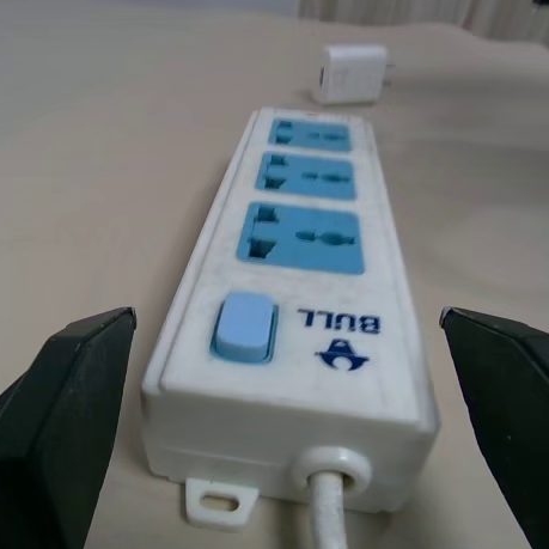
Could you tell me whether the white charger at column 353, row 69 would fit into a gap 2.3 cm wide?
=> No.
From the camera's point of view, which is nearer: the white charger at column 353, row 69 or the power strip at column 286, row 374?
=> power strip
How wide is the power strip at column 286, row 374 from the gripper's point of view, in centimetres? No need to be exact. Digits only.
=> 6
